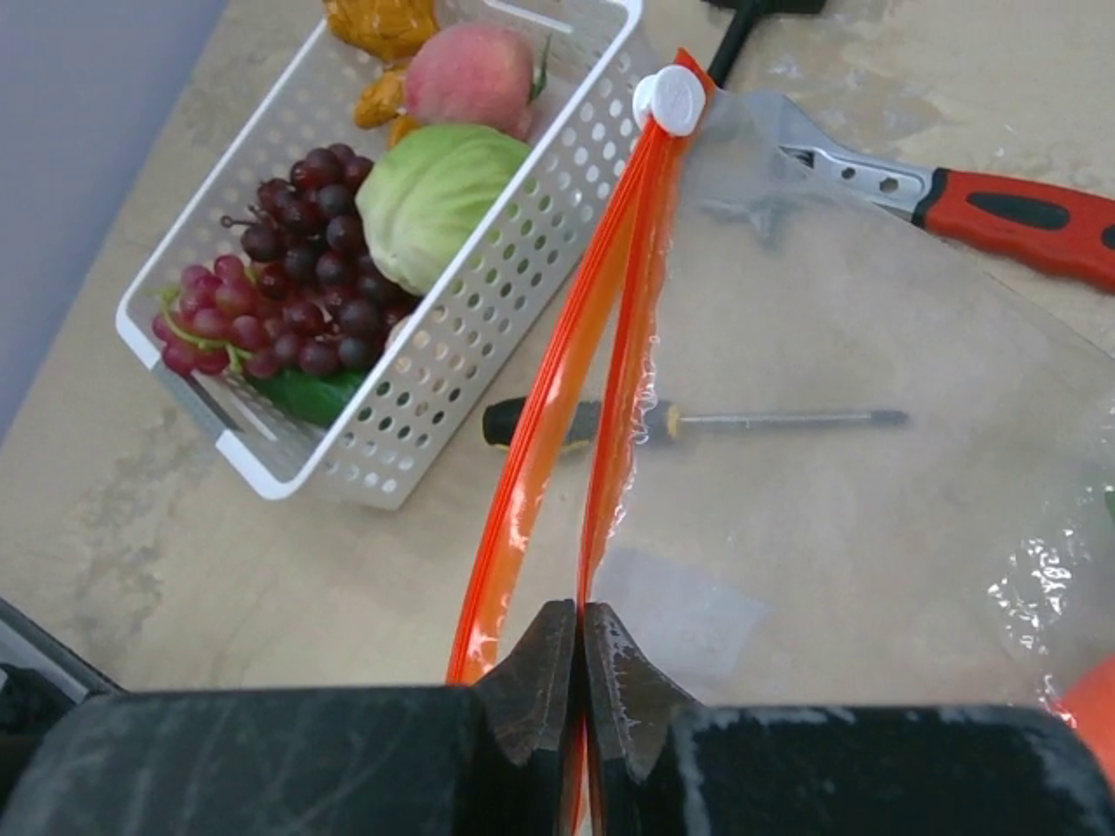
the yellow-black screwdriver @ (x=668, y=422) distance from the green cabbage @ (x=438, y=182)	159 mm.
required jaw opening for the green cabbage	86 mm.
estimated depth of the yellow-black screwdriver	364 mm.
